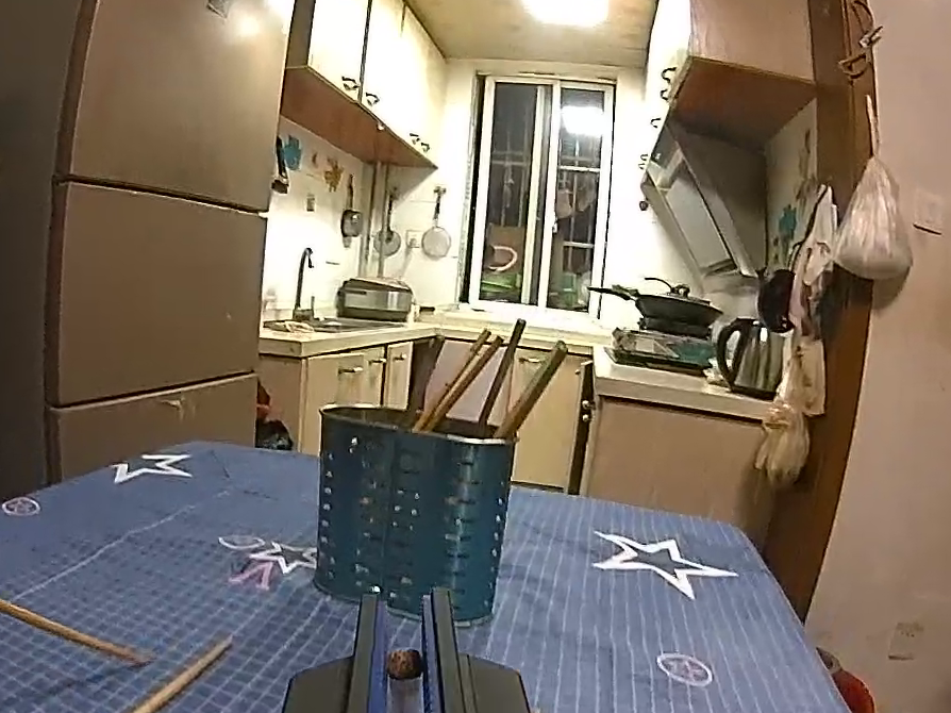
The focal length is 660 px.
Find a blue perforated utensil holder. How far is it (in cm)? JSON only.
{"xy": [411, 509], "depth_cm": 46.2}
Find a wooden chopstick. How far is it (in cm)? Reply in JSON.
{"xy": [192, 672], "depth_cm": 36.7}
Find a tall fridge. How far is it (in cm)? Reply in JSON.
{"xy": [115, 37], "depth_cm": 82.3}
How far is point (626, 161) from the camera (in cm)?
319.6
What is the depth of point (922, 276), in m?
1.052
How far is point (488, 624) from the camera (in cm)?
47.2
